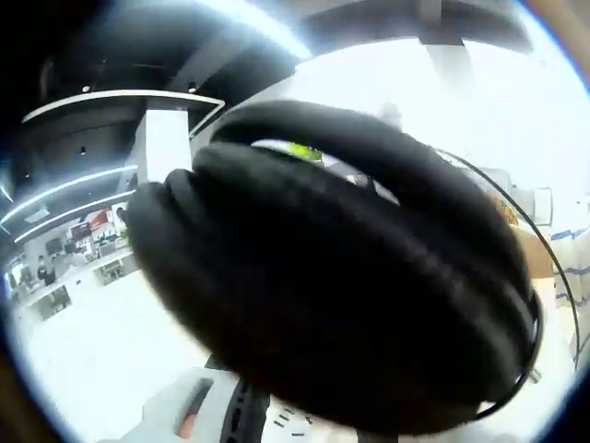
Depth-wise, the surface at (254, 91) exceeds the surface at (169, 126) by 1.2 ft.
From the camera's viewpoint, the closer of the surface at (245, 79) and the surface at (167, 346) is the surface at (167, 346).
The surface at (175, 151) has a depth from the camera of 6.9 ft.
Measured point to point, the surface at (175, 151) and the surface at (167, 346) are 9.2 ft apart.
